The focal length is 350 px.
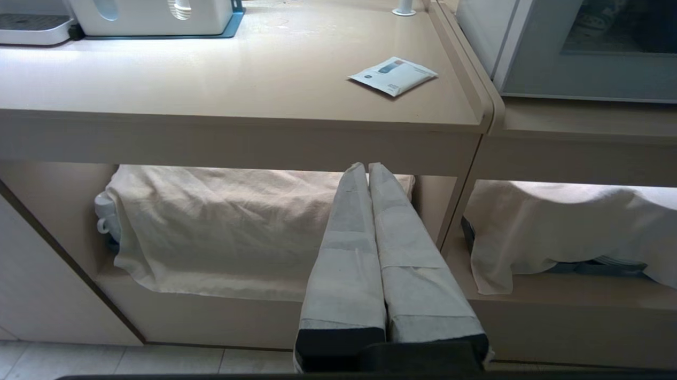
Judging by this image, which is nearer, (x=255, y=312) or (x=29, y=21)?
(x=29, y=21)

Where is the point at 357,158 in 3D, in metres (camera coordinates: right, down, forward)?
(0.028, -0.049, 0.542)

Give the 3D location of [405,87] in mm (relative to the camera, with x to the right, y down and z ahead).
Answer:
(106, -162, 555)

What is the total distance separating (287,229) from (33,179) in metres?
0.515

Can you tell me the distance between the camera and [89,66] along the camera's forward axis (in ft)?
2.011

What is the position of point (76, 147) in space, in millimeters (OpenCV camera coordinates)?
(-420, -68, 554)

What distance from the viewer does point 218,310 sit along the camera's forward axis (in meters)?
0.935

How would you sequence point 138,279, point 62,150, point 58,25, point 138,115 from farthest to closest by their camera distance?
point 138,279 → point 58,25 → point 62,150 → point 138,115

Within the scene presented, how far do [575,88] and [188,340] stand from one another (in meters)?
1.193

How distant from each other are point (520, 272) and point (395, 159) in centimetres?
55.7

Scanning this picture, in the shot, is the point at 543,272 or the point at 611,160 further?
the point at 543,272

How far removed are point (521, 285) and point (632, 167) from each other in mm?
440

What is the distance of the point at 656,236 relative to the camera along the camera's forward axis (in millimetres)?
778

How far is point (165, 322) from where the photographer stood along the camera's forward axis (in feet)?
3.319

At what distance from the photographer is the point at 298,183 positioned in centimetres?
84.6

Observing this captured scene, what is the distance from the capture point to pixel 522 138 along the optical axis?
50.1cm

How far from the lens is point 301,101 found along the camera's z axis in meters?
0.530

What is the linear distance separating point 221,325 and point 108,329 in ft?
1.161

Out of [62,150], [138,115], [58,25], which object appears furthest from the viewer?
[58,25]

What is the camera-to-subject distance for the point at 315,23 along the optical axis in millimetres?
788

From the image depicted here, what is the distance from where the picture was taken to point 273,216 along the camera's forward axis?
2.676 feet

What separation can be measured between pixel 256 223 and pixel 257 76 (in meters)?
0.364

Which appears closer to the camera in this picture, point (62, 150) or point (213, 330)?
point (62, 150)
